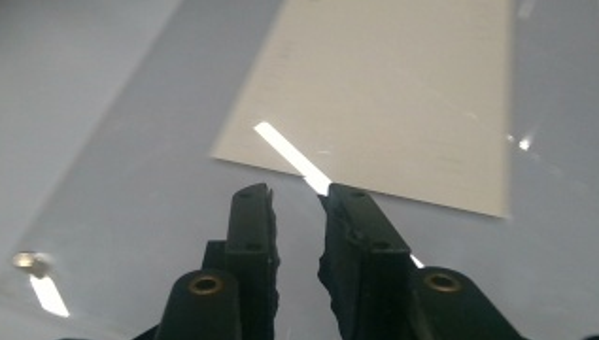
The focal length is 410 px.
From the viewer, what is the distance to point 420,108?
0.712 ft

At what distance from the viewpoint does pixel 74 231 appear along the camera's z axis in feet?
0.585

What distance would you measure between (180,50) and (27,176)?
4.46 inches

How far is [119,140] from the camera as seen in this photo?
8.21 inches

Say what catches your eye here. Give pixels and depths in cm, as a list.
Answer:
- plate (146, 199): 18.8 cm

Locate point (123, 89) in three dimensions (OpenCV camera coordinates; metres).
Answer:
(-0.101, -0.046, 0.231)

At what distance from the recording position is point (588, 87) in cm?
22.3

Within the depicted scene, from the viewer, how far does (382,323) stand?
0.076m

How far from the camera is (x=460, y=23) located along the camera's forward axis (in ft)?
0.837

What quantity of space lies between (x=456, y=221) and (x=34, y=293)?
0.595 ft

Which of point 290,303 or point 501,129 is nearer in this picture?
point 290,303

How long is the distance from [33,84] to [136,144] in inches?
3.53

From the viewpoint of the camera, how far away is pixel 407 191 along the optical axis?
18.8 centimetres

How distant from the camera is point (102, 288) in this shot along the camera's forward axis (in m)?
0.163

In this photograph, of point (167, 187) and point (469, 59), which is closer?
point (167, 187)

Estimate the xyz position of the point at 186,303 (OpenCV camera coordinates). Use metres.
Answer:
(-0.018, 0.021, 0.063)

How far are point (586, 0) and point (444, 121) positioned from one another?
0.134m

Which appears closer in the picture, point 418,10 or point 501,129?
point 501,129
